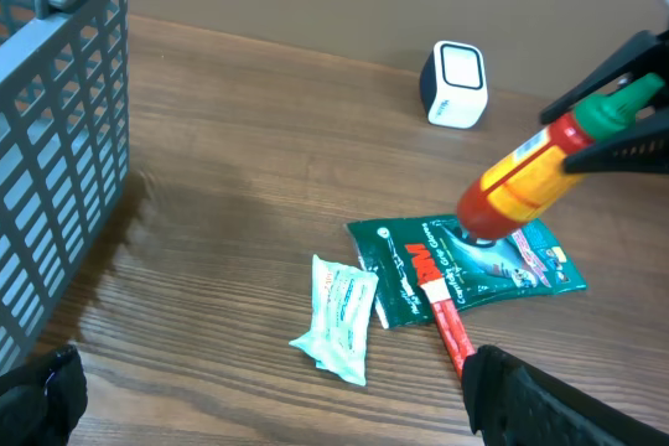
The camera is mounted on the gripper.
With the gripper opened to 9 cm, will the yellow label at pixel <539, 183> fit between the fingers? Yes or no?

yes

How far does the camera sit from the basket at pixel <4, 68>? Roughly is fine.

19 cm

